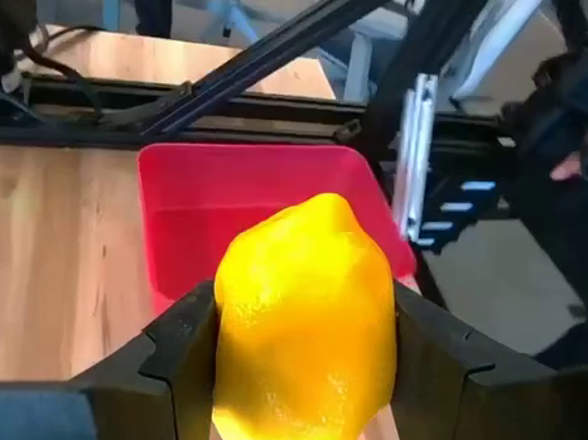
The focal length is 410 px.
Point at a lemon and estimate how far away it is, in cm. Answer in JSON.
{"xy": [302, 281], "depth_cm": 8.3}
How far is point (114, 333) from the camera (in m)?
0.277
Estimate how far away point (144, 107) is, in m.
0.353
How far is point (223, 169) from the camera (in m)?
0.328
